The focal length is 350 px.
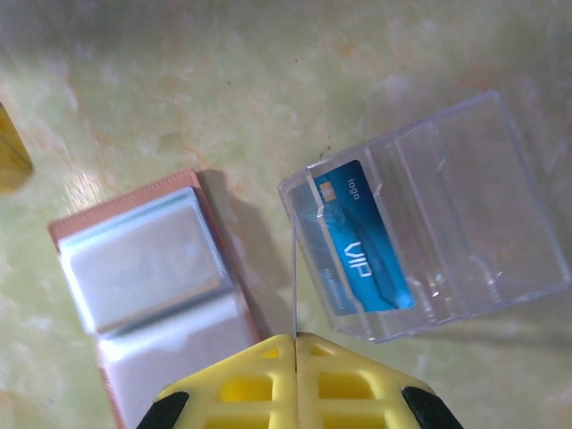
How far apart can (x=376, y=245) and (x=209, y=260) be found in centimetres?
10.2

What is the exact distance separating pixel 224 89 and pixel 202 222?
0.091 m

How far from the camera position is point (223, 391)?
0.226ft

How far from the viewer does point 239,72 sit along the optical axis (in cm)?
23.4

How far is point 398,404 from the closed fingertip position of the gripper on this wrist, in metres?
0.039

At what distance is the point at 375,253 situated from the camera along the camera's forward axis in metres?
0.191

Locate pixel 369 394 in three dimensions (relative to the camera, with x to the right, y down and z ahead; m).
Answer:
(0.016, 0.035, 0.068)

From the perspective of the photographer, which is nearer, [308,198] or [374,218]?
[374,218]

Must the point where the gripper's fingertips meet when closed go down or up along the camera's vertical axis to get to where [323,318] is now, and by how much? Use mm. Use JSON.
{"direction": "down", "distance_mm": 32}

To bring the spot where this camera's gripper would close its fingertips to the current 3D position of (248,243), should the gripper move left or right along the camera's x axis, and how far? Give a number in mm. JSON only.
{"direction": "left", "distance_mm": 28}

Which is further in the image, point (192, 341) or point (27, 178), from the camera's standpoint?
point (192, 341)

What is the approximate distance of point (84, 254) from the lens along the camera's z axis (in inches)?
8.66

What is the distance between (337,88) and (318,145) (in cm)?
4.0

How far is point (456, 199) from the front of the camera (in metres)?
0.231

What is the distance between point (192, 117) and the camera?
23.4 centimetres

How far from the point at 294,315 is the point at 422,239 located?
0.099 metres

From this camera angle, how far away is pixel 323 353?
0.079 m

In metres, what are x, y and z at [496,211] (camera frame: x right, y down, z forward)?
(0.139, -0.002, 0.231)

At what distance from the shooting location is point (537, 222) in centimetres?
23.0

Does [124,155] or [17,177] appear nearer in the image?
[17,177]

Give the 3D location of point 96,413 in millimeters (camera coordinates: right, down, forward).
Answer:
(-130, 134, 232)

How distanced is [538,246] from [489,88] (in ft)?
0.362

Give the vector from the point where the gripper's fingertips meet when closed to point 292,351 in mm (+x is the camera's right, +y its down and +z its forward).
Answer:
(-1, -6, -14)

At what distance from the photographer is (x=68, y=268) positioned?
21.9 centimetres

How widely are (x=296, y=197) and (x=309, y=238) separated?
0.028 metres
